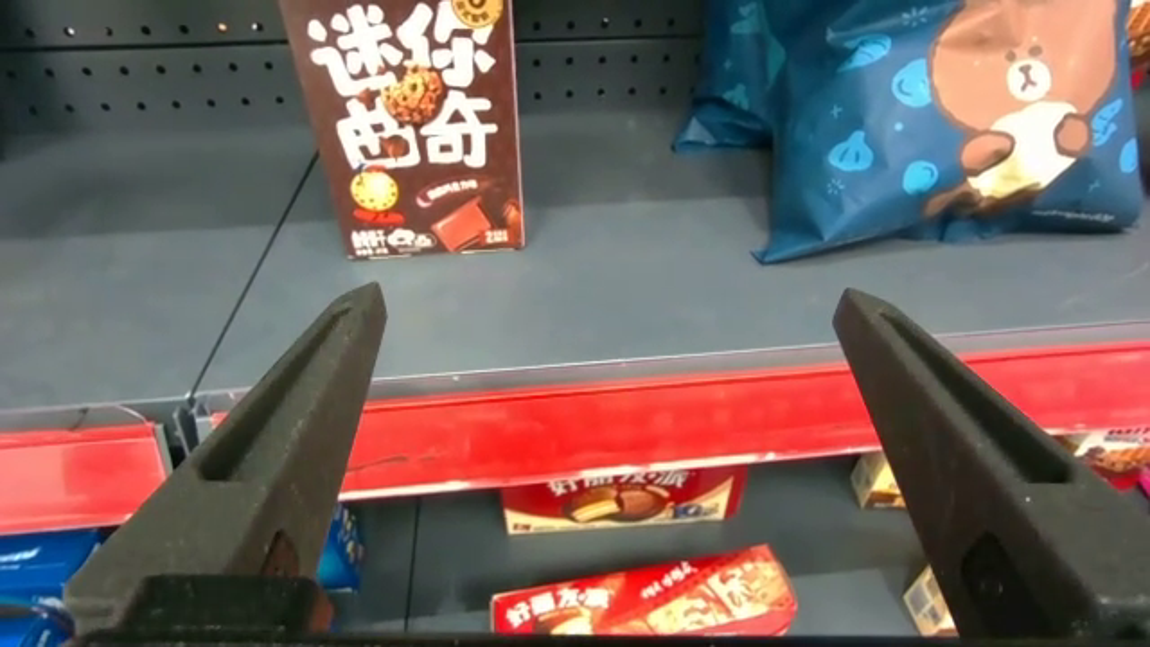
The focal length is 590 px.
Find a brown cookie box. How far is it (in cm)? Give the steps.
Pixel: (423, 124)
Edges: (313, 130), (515, 119)
Apparent span = √((515 - 313)² + (130 - 119)²) = 202 px
Actual span ≈ 9.4 cm
Depth = focal length × actual span / apparent span = 590 × 9.4 / 202 = 27.5 cm
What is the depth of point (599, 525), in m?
0.661
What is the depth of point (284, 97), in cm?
45.1
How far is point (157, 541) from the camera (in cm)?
6.4
